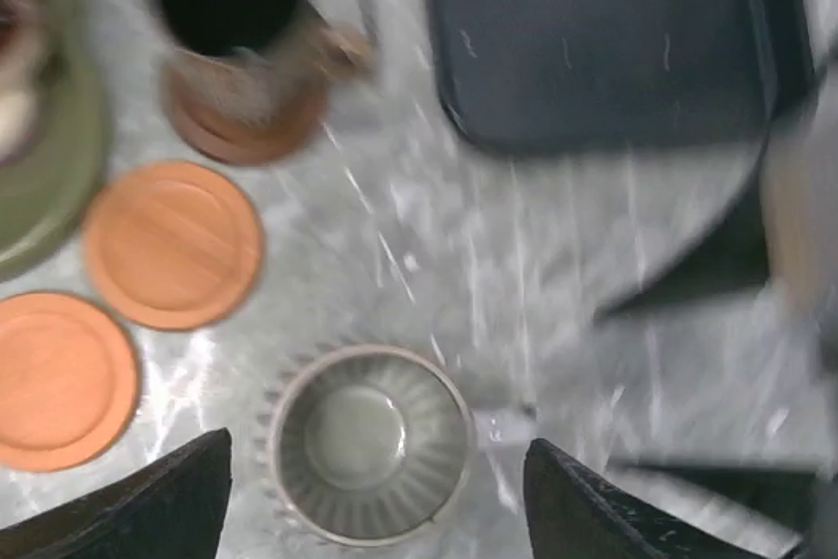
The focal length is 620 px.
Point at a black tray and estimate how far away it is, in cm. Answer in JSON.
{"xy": [546, 69], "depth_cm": 37.0}
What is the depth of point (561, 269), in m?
0.362
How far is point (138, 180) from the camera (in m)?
0.321
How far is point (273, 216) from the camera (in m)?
0.337
